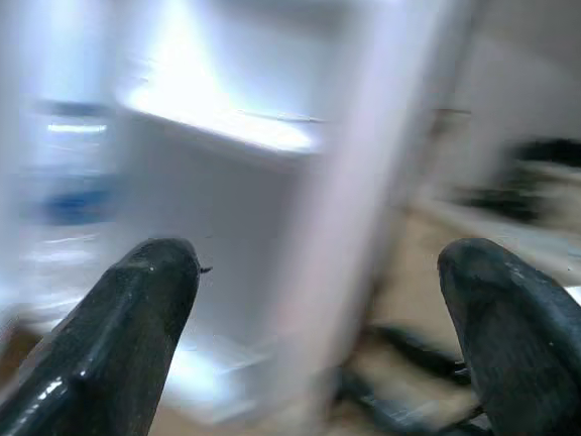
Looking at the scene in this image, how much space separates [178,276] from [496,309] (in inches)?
2.46

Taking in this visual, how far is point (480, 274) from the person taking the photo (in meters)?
0.084

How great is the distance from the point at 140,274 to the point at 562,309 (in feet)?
0.232

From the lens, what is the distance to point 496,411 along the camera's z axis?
76 mm

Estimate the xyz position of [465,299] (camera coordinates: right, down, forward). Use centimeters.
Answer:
(3.7, 1.7, 8.7)

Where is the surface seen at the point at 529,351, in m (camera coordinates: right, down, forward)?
(0.039, 0.022, 0.067)

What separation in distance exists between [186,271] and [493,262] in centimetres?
6.5

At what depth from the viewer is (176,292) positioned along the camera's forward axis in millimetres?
84

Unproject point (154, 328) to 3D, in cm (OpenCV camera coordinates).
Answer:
(-2.4, 2.0, 7.3)

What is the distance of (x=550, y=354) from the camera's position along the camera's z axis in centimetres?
6.2

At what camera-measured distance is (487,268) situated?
8.2cm

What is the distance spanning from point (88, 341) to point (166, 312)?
0.072 ft

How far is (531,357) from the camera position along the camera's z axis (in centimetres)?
6.6

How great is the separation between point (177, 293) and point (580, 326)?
2.80 inches

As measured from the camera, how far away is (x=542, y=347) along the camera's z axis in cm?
6.4

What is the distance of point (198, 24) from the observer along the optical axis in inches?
15.80

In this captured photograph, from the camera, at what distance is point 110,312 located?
63mm
